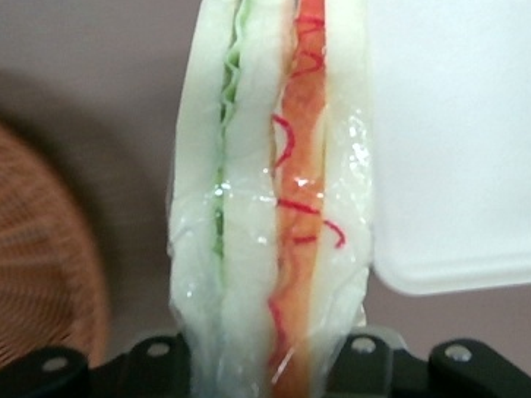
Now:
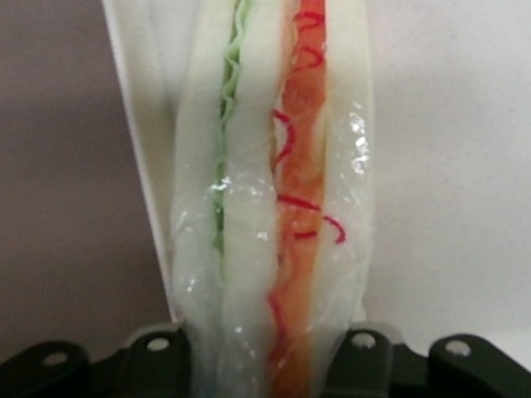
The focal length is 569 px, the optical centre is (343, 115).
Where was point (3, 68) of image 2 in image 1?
hidden
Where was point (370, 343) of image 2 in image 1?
on the gripper
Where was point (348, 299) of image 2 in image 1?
moved
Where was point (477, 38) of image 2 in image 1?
[523, 6]
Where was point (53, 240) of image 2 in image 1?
hidden
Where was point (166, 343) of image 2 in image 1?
on the gripper
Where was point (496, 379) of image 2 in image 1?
on the gripper
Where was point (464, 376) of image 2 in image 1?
on the gripper
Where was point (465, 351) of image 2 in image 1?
on the gripper
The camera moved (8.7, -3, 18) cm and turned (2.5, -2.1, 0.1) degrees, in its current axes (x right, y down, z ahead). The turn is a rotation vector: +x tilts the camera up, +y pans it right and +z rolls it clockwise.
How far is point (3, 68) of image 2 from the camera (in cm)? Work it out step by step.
Same point in image 1: hidden, so can't triangulate
Estimated depth ~ 20.3 cm
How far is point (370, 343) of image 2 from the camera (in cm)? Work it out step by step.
Same point in image 1: it moves with the camera, so can't triangulate
Estimated depth ~ 11.9 cm
